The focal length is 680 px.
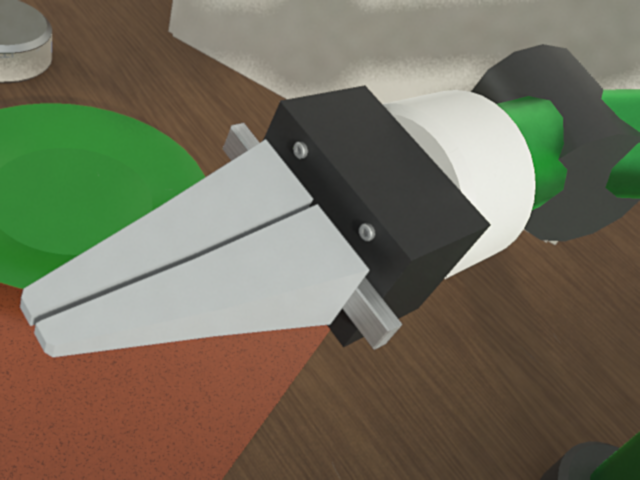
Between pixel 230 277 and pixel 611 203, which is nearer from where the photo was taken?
pixel 230 277

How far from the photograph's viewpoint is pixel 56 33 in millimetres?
617

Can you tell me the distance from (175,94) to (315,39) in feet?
0.44

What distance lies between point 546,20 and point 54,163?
38.0 cm

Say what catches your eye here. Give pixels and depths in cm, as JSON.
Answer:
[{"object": "plate", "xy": [78, 182], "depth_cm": 48.5}]

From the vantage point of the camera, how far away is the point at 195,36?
661 mm

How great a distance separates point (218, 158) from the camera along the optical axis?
55.7 centimetres

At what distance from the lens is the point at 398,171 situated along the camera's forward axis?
0.21m

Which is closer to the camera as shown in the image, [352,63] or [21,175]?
[21,175]

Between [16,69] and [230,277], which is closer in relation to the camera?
[230,277]

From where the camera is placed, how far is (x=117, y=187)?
49.2 centimetres

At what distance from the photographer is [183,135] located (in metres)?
0.56

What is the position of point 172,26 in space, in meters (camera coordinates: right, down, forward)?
(-0.146, -0.212, 0.671)

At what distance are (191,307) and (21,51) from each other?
0.45m

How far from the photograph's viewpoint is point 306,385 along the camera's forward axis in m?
0.42

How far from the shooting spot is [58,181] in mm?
480

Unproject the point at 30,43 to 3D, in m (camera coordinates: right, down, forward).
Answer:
(-0.230, -0.156, 0.536)

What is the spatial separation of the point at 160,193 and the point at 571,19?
12.97 inches
